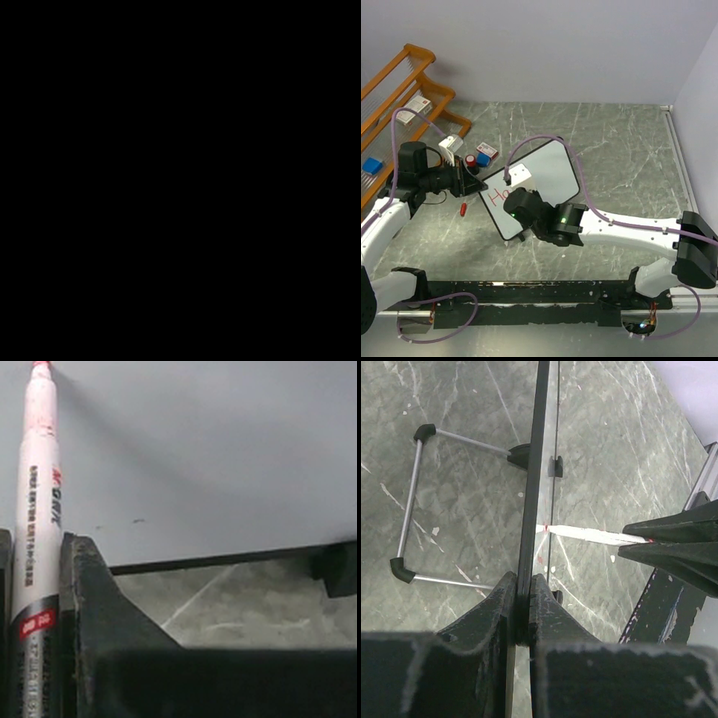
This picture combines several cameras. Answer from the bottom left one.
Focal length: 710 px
From the look of it, the white marker at column 37, row 486 is 0.150 m from the camera.
The segment joining the spot at column 63, row 427 and the white marker at column 37, row 486 has a length of 0.060 m.
Weighing the spot at column 50, row 648 against the spot at column 246, row 421 for camera distance, the nearer is the spot at column 50, row 648.
The camera is separated from the spot at column 216, row 502 by 0.253 m.
When the spot at column 71, row 572 and the spot at column 252, row 604 are compared by camera distance, the farther is the spot at column 252, row 604.
The spot at column 53, row 378 lies at roughly 0.190 m from the camera.
A string stretched from the spot at column 216, row 502 to the spot at column 246, row 421 would measure 0.039 m.
The straight-line distance between the spot at column 50, row 648 and the spot at column 71, row 572 is 0.013 m.
